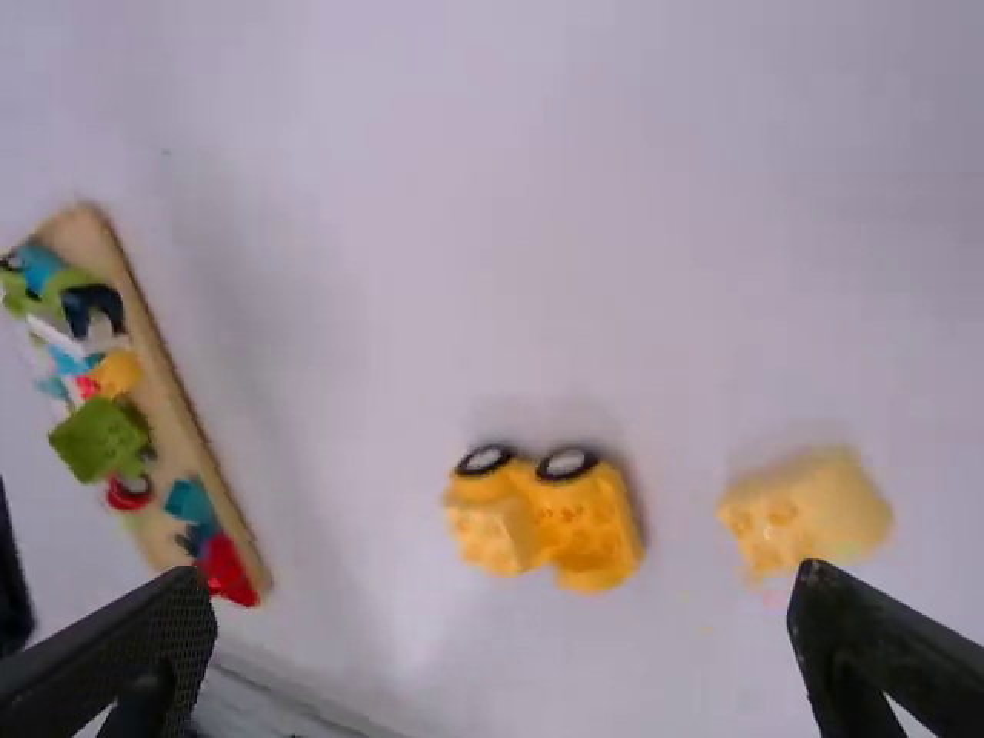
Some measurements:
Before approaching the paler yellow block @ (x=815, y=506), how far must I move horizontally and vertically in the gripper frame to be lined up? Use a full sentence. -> Aligning the claw with the paler yellow block @ (x=815, y=506) in the gripper's own frame takes 10.7 cm right and 5.5 cm down.
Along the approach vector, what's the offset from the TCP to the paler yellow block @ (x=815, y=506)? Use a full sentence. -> Moving straight along its axis, the tool tip reaches the level of the paler yellow block @ (x=815, y=506) after 9.2 cm.
